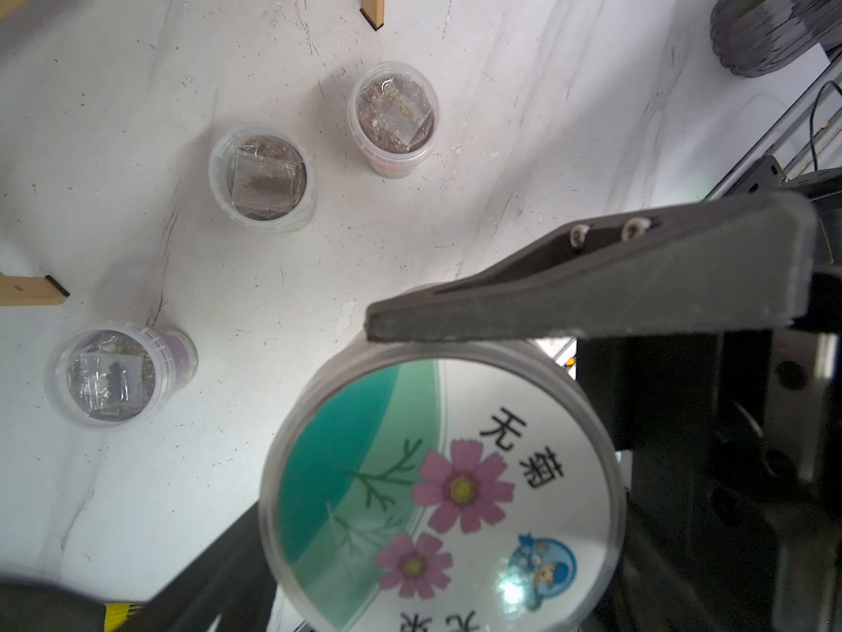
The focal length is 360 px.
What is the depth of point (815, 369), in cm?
7.2
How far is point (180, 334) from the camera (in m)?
0.292
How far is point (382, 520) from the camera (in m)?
0.072
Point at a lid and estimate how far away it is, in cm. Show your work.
Location: (442, 490)
Edges: (262, 494), (621, 494)
Size in pixels = 621 - 262 = 359 px
Real size ~ 7.3 cm
Depth = focal length * real size / size in pixels = 360 * 7.3 / 359 = 7.3 cm
